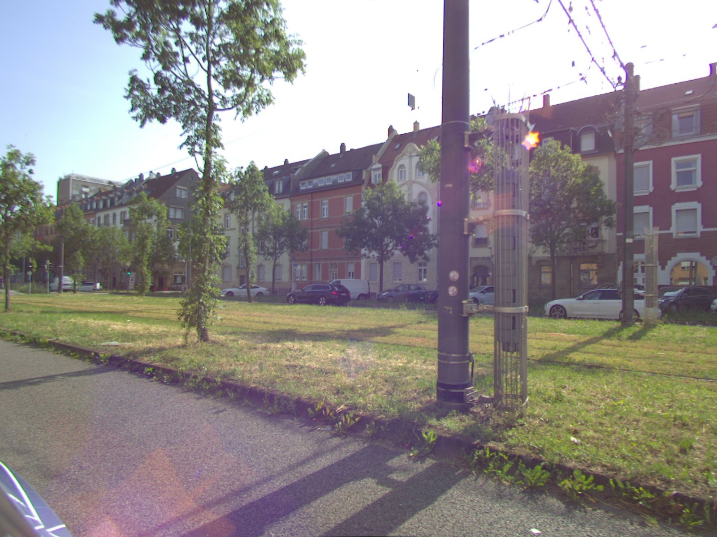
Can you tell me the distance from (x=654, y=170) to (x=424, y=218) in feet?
53.5

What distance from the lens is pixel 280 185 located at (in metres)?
56.0

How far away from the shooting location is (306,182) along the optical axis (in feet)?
173

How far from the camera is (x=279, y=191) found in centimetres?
5586

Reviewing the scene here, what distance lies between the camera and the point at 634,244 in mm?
13823

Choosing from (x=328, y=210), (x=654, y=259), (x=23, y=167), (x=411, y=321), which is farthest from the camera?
(x=328, y=210)

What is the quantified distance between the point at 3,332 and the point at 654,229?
3536 cm

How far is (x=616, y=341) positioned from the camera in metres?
10.3

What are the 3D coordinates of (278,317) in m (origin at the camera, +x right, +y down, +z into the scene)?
(-3.34, 1.99, 19.01)

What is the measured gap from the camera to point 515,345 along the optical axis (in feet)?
31.6

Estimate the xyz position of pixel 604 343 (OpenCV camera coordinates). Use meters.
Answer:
(5.52, 1.65, 9.85)

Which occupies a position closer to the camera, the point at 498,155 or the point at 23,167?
the point at 498,155

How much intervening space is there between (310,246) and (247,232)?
12.4 metres

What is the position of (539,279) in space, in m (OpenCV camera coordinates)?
(14.39, 0.81, 35.10)

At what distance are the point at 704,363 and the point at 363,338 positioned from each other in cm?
664

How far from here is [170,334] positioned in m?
11.2

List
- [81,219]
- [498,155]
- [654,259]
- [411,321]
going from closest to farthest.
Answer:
[498,155] < [411,321] < [654,259] < [81,219]

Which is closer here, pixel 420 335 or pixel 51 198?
pixel 420 335

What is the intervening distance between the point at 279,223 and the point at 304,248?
158 inches

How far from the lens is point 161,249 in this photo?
2295 inches

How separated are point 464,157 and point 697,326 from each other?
1299 cm

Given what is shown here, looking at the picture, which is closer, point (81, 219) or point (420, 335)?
point (420, 335)

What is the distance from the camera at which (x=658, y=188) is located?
1195 inches
